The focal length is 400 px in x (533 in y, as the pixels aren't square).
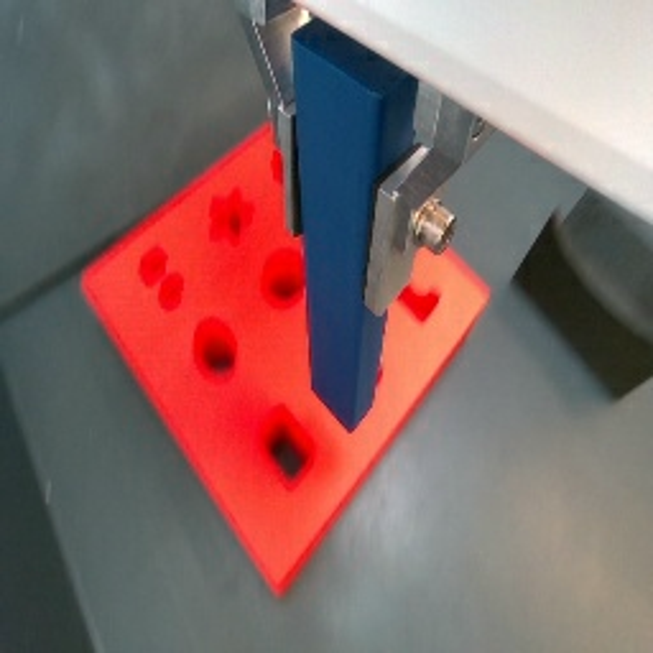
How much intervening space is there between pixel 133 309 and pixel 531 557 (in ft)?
1.072

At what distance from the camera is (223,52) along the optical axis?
39.0 cm

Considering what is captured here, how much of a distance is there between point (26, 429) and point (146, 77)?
0.248 metres

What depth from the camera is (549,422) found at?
0.332 meters

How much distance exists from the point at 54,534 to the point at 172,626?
9.9 centimetres

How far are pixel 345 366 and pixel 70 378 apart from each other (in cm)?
26.3

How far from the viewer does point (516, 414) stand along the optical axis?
13.13 inches

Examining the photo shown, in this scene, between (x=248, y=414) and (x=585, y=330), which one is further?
(x=585, y=330)

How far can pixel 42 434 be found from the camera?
30.9 cm

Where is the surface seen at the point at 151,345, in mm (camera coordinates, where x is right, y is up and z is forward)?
(-121, -9, 288)

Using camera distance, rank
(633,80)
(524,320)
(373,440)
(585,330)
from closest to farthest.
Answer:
1. (633,80)
2. (373,440)
3. (585,330)
4. (524,320)

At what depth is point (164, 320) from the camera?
29.6 cm

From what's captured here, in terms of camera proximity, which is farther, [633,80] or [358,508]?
[358,508]

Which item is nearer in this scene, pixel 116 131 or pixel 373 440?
pixel 373 440

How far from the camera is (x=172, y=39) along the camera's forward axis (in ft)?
1.203

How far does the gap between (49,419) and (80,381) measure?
0.030m

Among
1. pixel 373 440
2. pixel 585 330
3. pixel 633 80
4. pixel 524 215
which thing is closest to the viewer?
pixel 633 80

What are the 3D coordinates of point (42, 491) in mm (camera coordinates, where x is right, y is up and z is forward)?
(-205, -90, 293)

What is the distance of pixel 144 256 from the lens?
31.5cm

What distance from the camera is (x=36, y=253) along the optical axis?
1.129ft

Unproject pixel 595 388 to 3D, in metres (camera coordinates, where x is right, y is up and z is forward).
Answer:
(0.242, -0.039, 0.346)

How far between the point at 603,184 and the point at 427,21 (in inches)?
1.44

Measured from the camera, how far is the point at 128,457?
306mm
